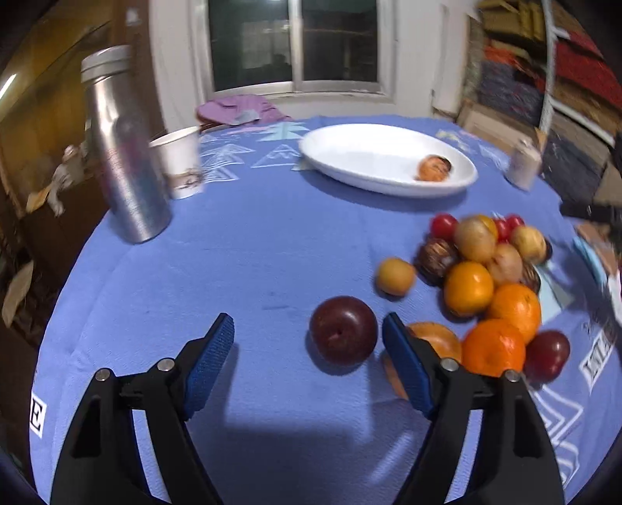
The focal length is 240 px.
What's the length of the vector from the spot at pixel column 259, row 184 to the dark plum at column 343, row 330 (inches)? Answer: 9.3 in
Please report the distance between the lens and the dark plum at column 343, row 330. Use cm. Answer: 11.1 cm
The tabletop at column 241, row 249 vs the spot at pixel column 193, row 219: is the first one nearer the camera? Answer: Yep
